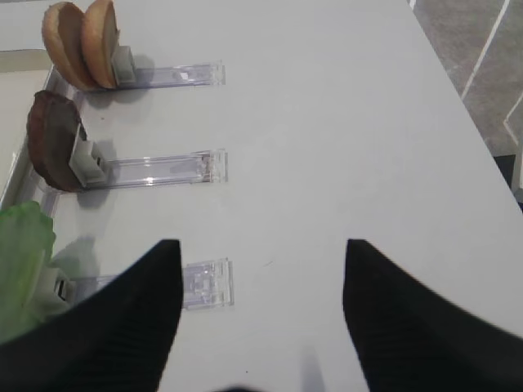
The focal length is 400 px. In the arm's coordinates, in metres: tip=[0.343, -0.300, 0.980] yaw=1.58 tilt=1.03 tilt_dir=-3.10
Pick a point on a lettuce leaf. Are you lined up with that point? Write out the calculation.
Lettuce leaf: pixel (21, 261)
Spot straight below the gripper: (272, 386)
Error right in the image: about -0.153 m
Error up in the image: about 0.057 m
Image right, in the arm's axes = (cos(yaw), sin(yaw)) = (cos(1.58), sin(1.58)) = (-0.009, 1.000)
Image up, in the arm's axes = (-sin(yaw), cos(yaw)) = (-1.000, -0.009)
Move = error right * image right + error up * image up = -0.153 * (-0.009, 1.000) + 0.057 * (-1.000, -0.009) = (-0.056, -0.154) m
New position = tip + move = (0.343, -0.300) + (-0.056, -0.154) = (0.287, -0.454) m
Distance to move = sqrt((-0.056)^2 + (-0.154)^2) = 0.164 m
Lined up (within 0.02 m)? 0.164 >= 0.02, so no
